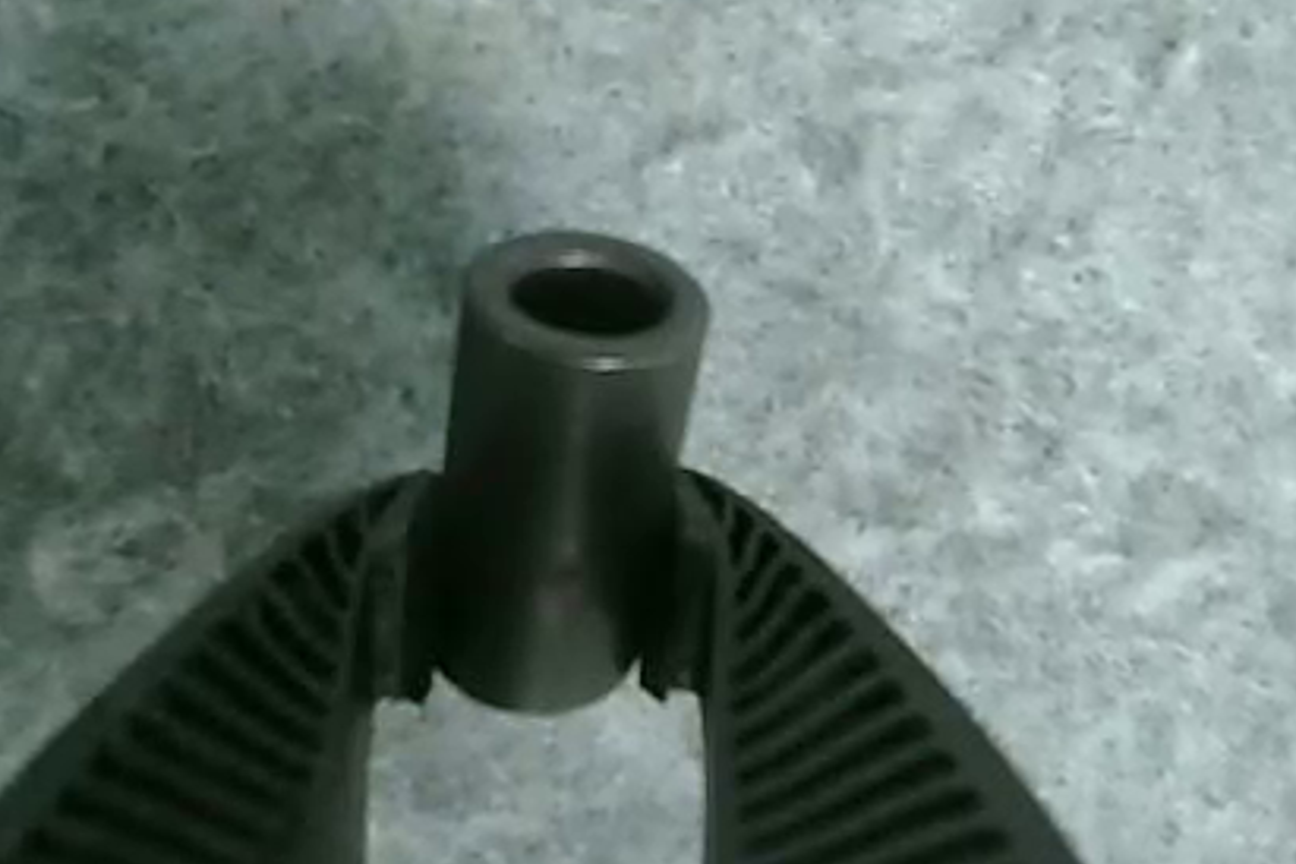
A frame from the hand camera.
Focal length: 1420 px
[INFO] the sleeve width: 2 centimeters.
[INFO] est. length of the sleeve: 4 centimeters.
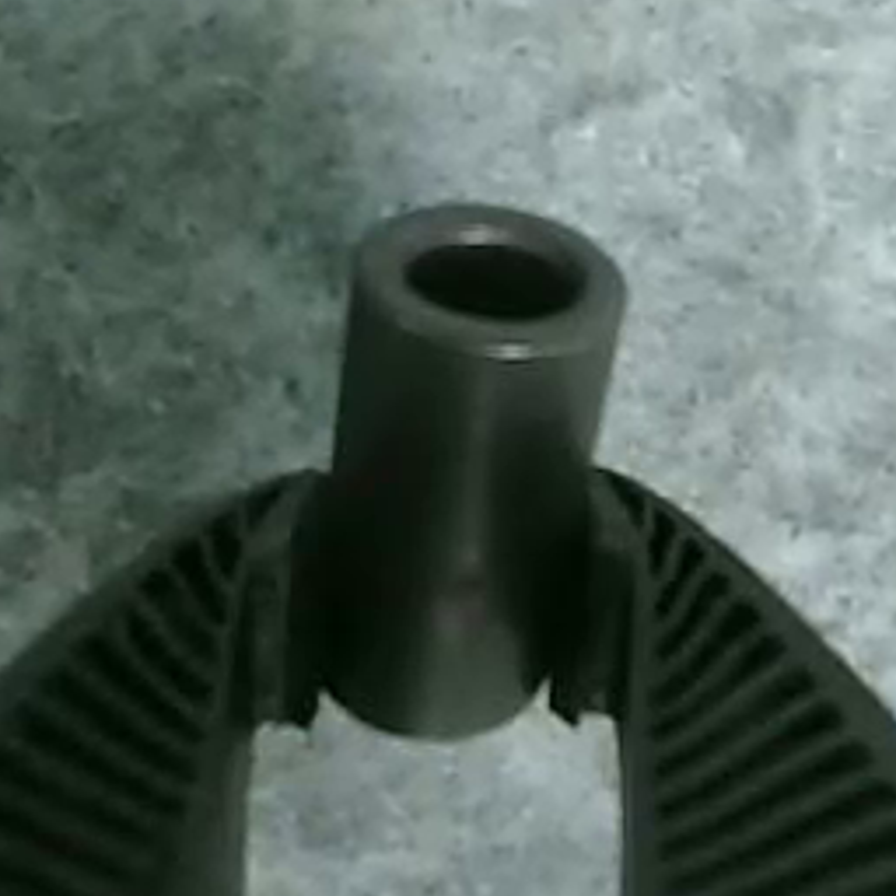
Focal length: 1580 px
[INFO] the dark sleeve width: 2 centimeters.
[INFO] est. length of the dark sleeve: 4 centimeters.
